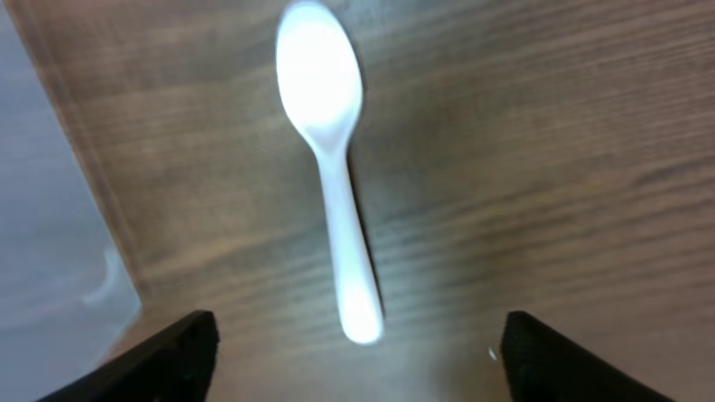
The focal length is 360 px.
the surface at (118, 161) depth (from camera): 16.8 cm.
the surface at (396, 331) depth beyond the surface at (474, 194): 3.0 cm.
the surface at (219, 82) distance to camera: 15.2 cm.
closest to lens, the surface at (30, 179) or the surface at (318, 89): The surface at (318, 89).
